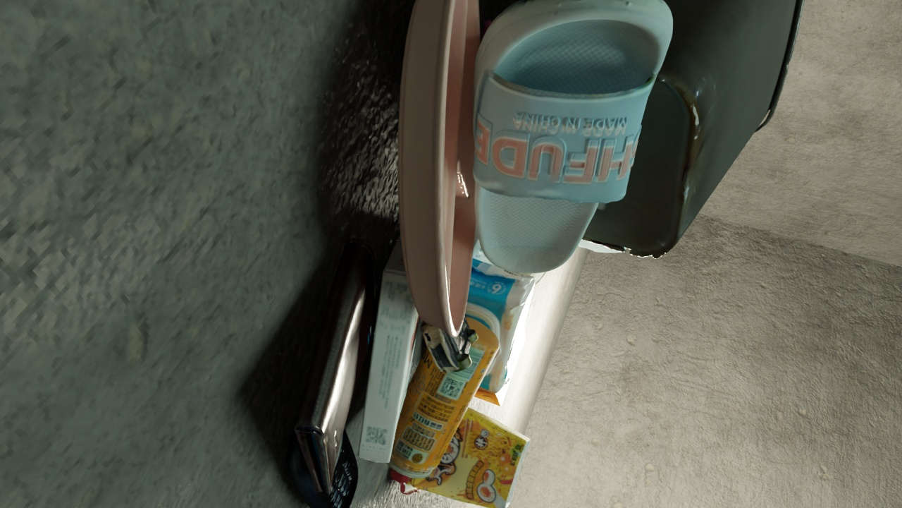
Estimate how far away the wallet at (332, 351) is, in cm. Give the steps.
Endpoints: (366, 243), (310, 475)
True size: about 14.0 cm
Size in the image = sqrt((366 - 310)^2 + (475 - 243)^2) = 239 px
Focal length: about 650 px
Depth = focal length * true size / size in the image = 650 * 14.0 / 239 = 38.1 cm
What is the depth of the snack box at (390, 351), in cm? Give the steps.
Endpoints: (400, 242), (370, 461)
True size: about 16.4 cm
Size in the image = sqrt((400 - 370)^2 + (461 - 242)^2) = 221 px
Depth = focal length * true size / size in the image = 650 * 16.4 / 221 = 48.2 cm
